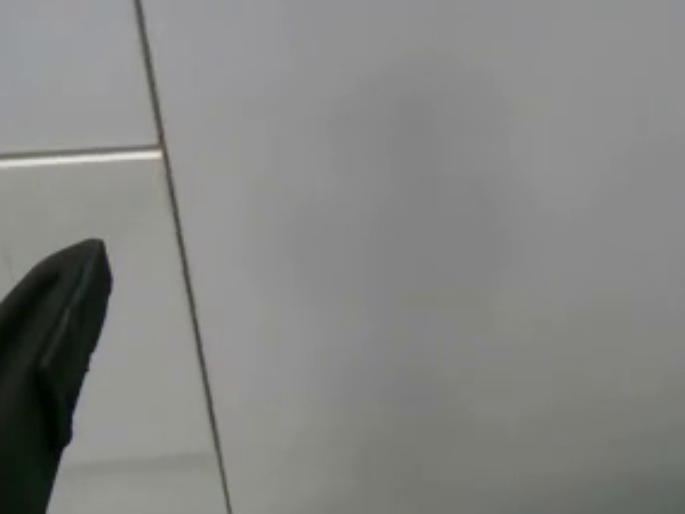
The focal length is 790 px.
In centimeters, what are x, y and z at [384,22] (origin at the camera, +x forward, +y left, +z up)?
(34.0, -1.7, 9.8)

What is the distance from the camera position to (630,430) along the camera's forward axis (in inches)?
20.97

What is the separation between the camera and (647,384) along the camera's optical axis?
50.3cm

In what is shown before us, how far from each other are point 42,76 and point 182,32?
6.3cm

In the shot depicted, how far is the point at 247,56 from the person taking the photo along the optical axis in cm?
34.3

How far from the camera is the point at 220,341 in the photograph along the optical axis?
0.442m

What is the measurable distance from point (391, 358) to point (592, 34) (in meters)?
0.209

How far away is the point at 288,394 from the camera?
1.555ft

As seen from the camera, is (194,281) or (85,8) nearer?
(85,8)

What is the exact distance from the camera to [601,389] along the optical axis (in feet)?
1.647

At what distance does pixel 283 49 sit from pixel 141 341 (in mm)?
184

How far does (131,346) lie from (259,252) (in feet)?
0.311

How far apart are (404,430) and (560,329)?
0.120 m

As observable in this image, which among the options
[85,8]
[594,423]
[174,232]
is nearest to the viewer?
[85,8]

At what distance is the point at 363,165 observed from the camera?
15.01 inches

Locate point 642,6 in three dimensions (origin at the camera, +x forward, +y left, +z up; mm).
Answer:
(347, -129, 108)

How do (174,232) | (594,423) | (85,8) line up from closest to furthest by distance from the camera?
(85,8), (174,232), (594,423)

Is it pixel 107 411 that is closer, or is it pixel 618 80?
pixel 618 80

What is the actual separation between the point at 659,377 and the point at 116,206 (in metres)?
0.348

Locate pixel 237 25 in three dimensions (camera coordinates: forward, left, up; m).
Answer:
(0.334, 0.044, 0.095)

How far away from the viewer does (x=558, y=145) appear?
0.386 metres

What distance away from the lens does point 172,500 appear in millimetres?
526

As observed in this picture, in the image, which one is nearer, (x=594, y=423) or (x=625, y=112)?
(x=625, y=112)
